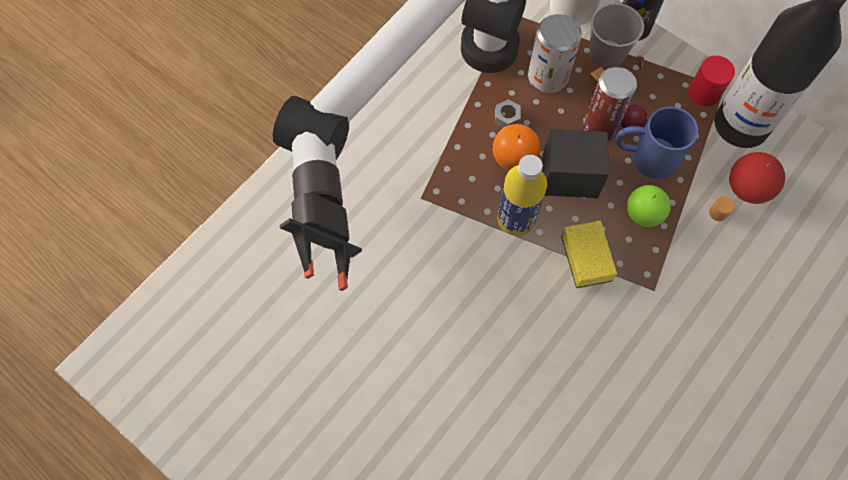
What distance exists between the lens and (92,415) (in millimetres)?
1864

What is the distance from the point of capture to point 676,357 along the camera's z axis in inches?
44.11

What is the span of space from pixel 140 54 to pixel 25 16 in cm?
37.2

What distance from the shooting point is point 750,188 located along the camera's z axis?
3.802 ft

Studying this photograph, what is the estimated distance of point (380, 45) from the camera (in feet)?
3.487

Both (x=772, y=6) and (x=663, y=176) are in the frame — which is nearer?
(x=663, y=176)

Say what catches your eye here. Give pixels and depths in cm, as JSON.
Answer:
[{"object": "bottle", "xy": [522, 196], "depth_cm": 107.0}]

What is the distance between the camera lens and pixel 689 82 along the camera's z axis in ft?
4.227

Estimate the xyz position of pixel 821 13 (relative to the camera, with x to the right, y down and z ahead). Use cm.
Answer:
(49.3, -28.1, 98.8)

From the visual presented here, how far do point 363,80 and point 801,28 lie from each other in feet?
1.850

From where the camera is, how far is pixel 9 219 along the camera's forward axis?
205.3cm

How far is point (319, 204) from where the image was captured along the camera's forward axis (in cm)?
97.6

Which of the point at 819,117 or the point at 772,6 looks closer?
the point at 772,6

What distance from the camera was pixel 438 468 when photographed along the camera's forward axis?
1.064 metres

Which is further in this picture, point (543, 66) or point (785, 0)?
point (785, 0)

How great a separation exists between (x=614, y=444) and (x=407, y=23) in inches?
24.85

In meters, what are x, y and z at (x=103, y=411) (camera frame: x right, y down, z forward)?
(-0.440, 0.235, 1.093)

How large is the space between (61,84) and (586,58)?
5.126 ft
